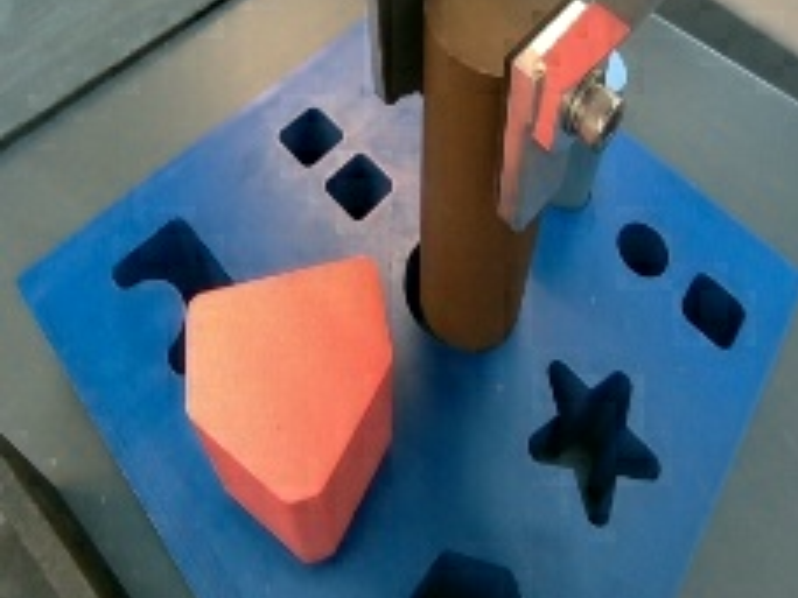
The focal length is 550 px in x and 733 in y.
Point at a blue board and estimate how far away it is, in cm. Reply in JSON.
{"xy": [698, 333], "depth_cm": 21.7}
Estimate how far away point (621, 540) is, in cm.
17.7
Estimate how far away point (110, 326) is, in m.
0.198
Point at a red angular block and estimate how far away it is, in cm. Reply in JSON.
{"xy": [288, 375], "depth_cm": 14.0}
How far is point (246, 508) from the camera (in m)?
0.159
